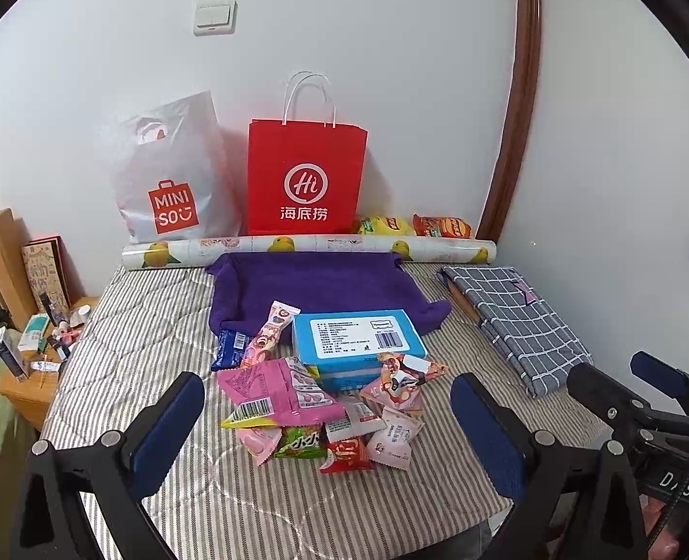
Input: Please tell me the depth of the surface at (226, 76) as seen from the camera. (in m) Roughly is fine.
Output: 0.48 m.
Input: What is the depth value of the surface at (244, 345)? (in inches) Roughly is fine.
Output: 14 in.
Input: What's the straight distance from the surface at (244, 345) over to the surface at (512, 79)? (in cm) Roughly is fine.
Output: 94 cm.
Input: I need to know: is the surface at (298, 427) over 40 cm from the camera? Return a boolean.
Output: False
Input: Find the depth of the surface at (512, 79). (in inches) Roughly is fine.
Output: 24 in.
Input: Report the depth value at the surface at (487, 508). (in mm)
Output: 226 mm.
